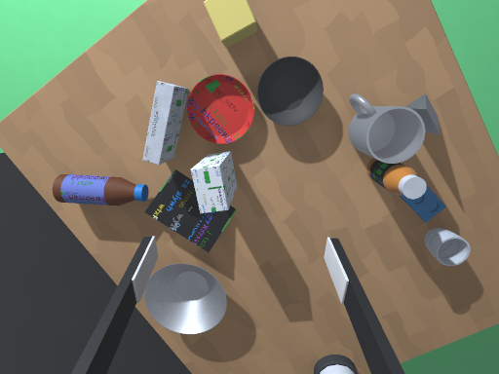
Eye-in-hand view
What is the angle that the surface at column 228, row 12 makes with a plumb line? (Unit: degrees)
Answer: Approx. 90 deg
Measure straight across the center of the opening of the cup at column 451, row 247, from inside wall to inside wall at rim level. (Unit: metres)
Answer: Approx. 0.048 meters
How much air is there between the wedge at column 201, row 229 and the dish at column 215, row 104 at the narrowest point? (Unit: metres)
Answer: Approx. 0.082 meters
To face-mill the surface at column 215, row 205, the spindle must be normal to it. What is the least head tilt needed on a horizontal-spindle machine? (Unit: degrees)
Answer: Approx. 90 deg
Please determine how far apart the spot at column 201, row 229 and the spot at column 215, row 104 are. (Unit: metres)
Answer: Approx. 0.218 meters
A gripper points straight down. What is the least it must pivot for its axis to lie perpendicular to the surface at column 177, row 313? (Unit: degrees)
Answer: Approx. 44 deg
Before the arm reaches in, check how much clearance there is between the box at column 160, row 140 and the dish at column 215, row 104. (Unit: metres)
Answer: Approx. 0.008 meters
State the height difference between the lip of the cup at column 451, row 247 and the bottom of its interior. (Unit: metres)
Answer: Approx. 0.047 meters
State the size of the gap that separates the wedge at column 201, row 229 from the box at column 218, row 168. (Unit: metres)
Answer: Approx. 0.010 meters
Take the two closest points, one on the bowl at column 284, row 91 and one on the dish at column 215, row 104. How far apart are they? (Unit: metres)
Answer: Approx. 0.010 meters
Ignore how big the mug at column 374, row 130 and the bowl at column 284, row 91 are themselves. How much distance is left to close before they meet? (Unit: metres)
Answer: Approx. 0.038 meters
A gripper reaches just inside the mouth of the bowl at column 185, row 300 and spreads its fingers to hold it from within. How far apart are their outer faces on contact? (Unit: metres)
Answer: Approx. 0.153 meters
